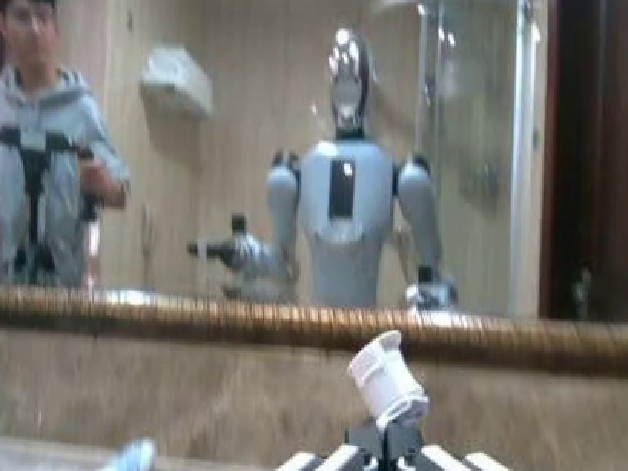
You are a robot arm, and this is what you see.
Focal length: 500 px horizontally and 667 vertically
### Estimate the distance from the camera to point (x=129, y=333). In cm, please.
73.7 cm

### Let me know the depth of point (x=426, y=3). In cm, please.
241.7 cm

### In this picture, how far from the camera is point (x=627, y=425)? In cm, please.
58.9 cm

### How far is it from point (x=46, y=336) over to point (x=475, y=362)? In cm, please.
61.6 cm

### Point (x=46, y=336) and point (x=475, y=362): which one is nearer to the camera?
point (x=475, y=362)

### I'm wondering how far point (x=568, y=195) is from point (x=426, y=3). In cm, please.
110.3 cm

